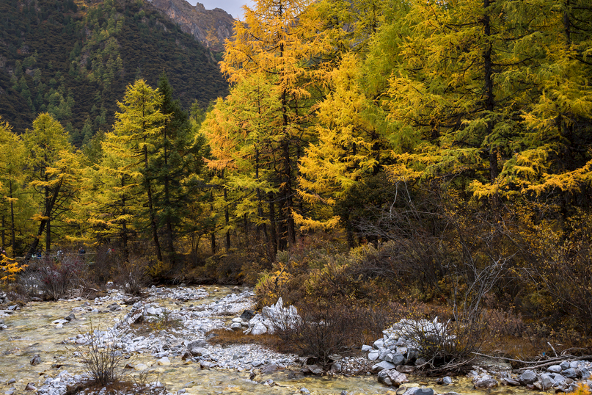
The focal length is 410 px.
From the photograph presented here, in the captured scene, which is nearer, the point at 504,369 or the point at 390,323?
the point at 504,369

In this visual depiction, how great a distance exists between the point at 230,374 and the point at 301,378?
146cm

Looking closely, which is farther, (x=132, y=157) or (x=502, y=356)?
(x=132, y=157)

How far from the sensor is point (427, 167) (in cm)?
1300

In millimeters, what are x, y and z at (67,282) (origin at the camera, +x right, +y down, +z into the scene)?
(-10673, 3944, 18620)

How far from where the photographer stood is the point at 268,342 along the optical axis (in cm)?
985

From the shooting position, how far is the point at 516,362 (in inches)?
305

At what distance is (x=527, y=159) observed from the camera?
11.2 meters

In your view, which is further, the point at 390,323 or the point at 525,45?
the point at 525,45

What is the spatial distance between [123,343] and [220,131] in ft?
35.7

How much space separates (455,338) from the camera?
7.82m

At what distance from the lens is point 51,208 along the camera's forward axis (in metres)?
30.8

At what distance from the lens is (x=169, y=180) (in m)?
24.0

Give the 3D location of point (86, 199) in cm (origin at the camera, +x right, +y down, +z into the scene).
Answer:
(-1431, 12, 2733)

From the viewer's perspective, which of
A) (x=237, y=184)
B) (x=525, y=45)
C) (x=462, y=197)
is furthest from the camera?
(x=237, y=184)

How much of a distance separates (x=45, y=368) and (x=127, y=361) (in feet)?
5.50

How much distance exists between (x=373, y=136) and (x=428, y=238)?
6.87m

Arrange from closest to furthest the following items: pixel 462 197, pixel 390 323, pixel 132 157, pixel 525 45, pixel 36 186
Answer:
pixel 390 323 → pixel 525 45 → pixel 462 197 → pixel 132 157 → pixel 36 186

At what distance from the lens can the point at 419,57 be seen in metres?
15.1

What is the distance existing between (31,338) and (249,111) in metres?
11.2

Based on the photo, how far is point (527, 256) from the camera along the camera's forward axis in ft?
30.9

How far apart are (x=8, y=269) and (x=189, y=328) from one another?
480 inches

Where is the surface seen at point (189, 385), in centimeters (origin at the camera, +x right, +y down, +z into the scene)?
(-202, 354, 770)
